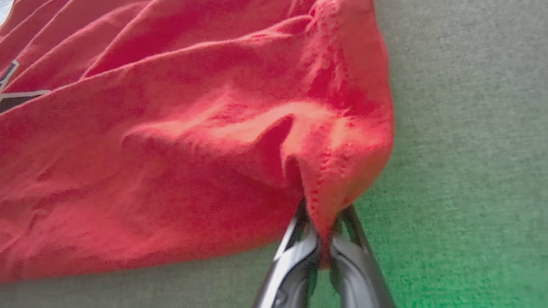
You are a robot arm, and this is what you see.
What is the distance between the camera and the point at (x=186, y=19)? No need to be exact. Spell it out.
seventeen centimetres
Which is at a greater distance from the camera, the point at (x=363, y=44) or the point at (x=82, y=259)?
the point at (x=82, y=259)
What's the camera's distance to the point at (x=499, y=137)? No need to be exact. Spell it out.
ten centimetres
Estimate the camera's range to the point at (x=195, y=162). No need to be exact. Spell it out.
twelve centimetres
